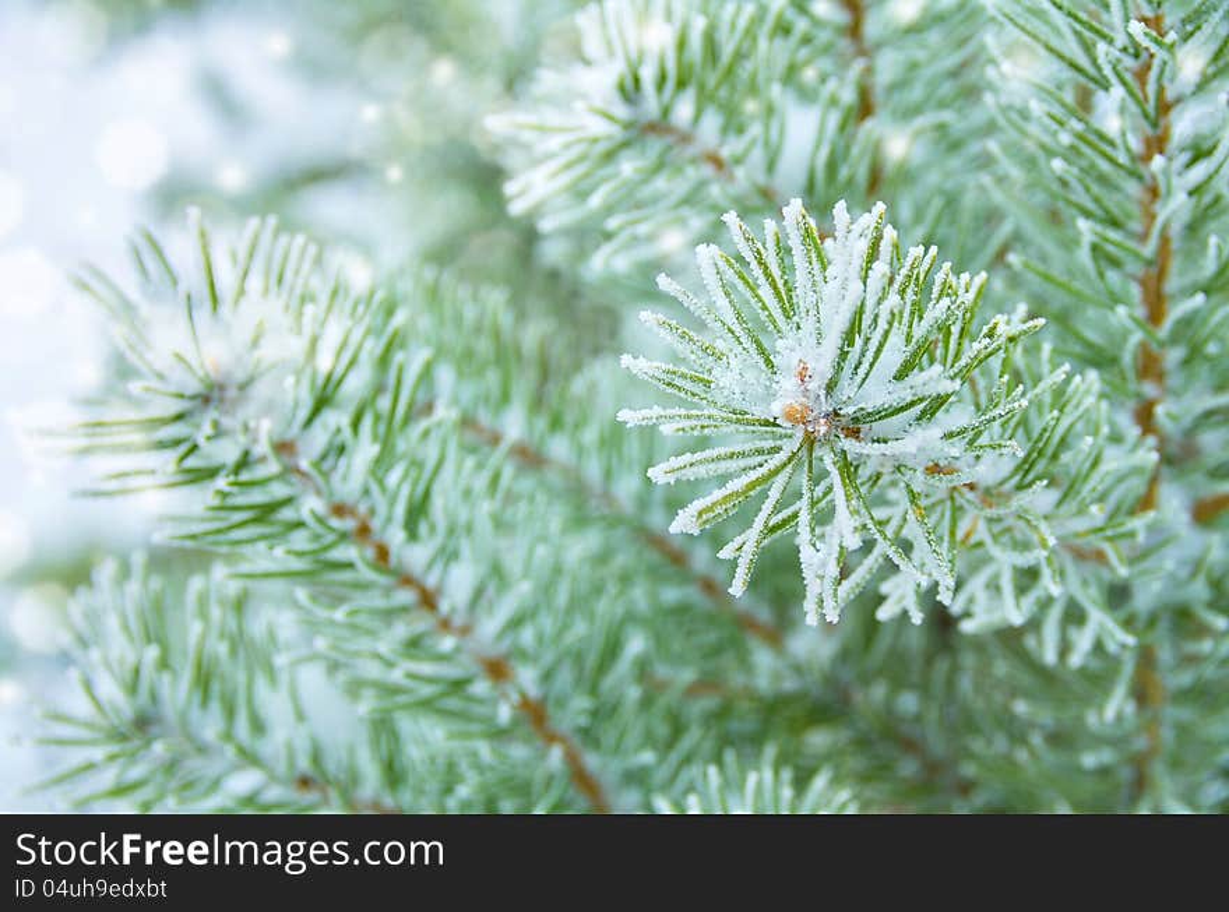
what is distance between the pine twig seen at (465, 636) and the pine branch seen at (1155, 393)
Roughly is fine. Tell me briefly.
Around 6 inches, point to point.
